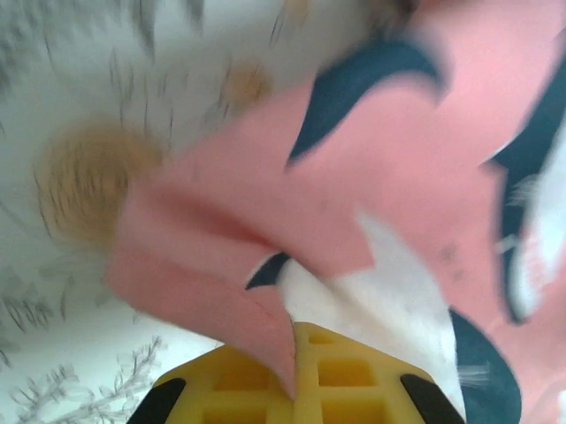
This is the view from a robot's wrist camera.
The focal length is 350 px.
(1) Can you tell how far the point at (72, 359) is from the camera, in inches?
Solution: 4.1 inches
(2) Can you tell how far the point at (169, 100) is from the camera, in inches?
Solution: 4.5 inches
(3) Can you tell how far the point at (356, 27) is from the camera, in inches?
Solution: 5.6 inches
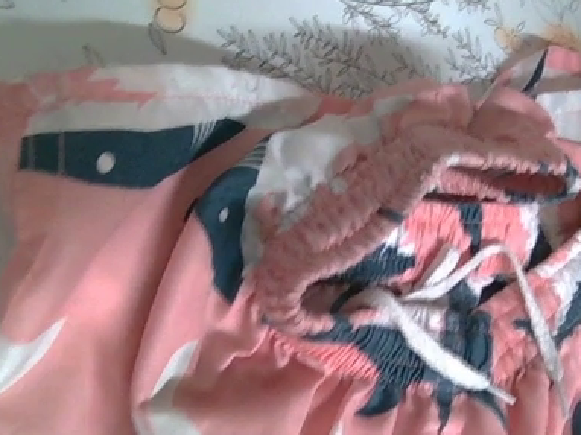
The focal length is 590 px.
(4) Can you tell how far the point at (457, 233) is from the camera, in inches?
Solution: 7.9 inches
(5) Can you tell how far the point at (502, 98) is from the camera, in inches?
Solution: 7.8 inches
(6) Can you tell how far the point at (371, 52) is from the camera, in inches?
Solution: 8.9 inches
